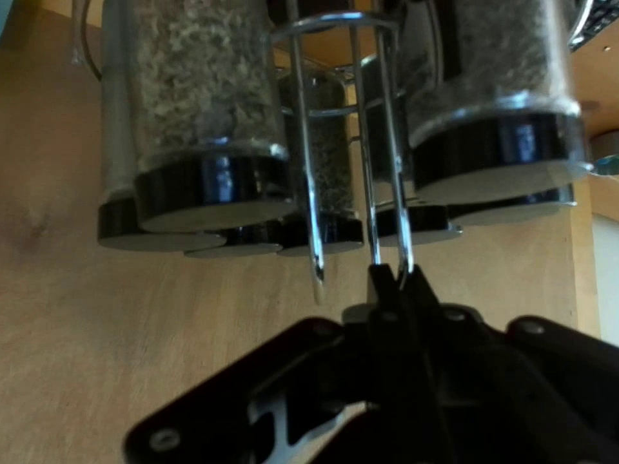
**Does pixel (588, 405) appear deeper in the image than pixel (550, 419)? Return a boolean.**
True

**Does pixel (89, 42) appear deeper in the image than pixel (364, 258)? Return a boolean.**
False

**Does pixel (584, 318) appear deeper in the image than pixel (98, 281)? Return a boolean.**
True

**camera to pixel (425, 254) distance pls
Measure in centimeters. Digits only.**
44.1

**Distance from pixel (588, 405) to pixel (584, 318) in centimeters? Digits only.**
49.1

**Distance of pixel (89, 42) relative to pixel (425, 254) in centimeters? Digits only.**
32.6

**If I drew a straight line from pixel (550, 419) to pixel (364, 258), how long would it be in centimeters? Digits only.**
34.6

